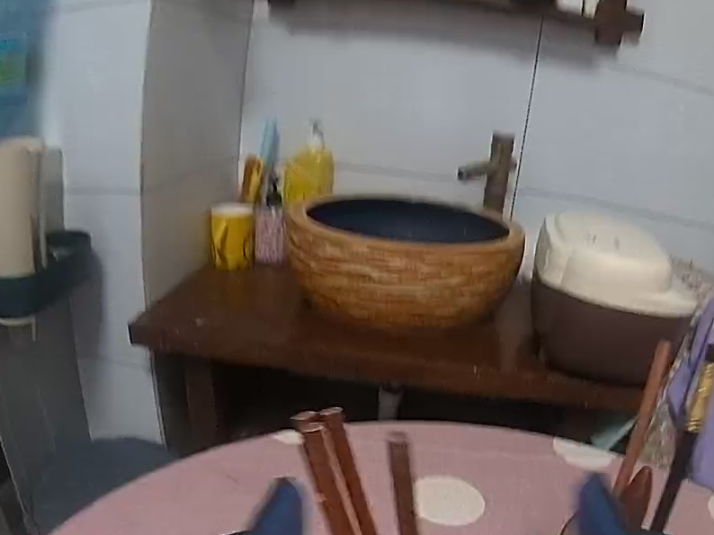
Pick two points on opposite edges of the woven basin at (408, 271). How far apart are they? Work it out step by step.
Physical size: about 34.6 cm
Edge pixels: (286, 254), (514, 277)
Size in pixels = sqrt((514 - 286)^2 + (277 - 254)^2) = 229 px
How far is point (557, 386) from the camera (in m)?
0.754
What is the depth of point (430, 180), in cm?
110.5
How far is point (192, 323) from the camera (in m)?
0.768
